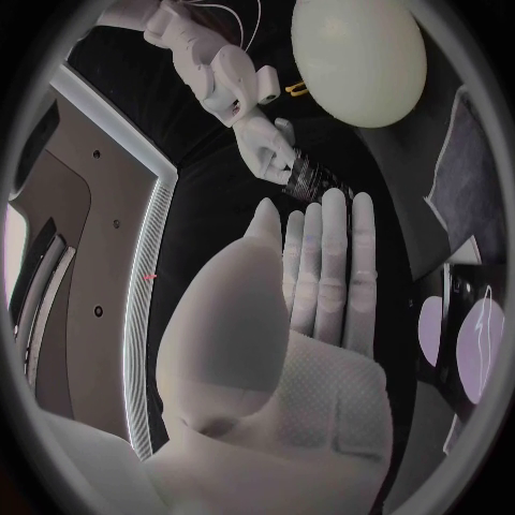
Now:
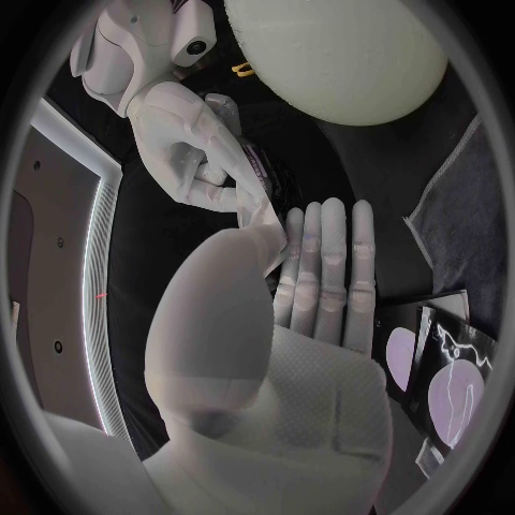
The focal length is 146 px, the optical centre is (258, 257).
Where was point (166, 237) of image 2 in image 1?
[219, 232]
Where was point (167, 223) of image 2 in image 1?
[221, 221]
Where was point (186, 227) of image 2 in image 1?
[238, 225]
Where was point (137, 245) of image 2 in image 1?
[190, 237]
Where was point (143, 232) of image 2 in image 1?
[197, 226]
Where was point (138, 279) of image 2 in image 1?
[188, 267]
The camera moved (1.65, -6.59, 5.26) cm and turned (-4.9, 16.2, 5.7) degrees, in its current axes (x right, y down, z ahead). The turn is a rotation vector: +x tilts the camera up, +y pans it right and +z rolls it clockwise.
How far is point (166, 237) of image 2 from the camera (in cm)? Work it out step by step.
Same point in image 1: (219, 232)
Lens distortion: too large to triangulate
Estimated depth ≈ 67.6 cm
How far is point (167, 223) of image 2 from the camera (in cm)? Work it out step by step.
Same point in image 1: (221, 221)
Lens distortion: too large to triangulate
Estimated depth ≈ 68.6 cm
